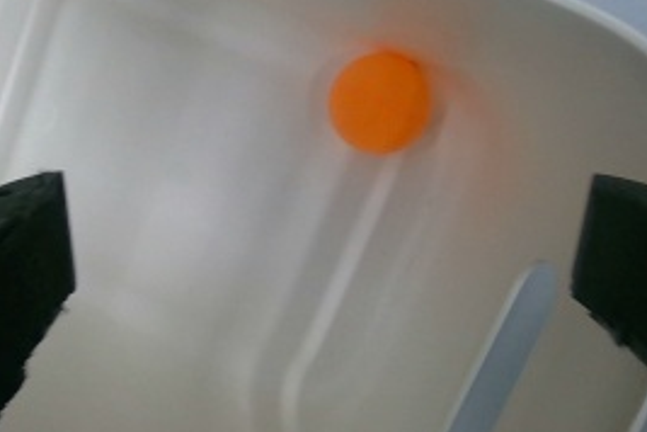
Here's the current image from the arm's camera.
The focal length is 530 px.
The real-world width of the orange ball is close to 4 cm.
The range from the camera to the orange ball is 23 cm.
